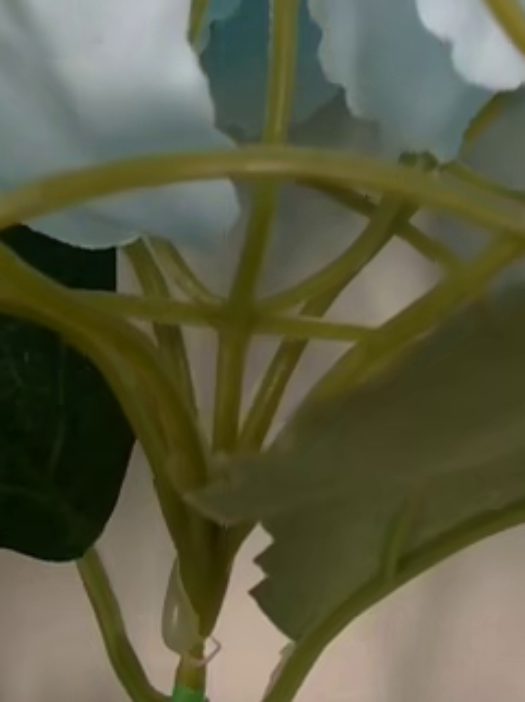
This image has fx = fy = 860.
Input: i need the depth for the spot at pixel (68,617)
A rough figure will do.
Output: 115 millimetres
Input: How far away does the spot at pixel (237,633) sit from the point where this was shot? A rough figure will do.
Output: 114 millimetres
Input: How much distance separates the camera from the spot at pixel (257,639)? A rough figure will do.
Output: 114 millimetres
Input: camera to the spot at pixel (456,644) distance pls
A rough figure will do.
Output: 108 millimetres
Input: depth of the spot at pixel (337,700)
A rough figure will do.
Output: 111 millimetres
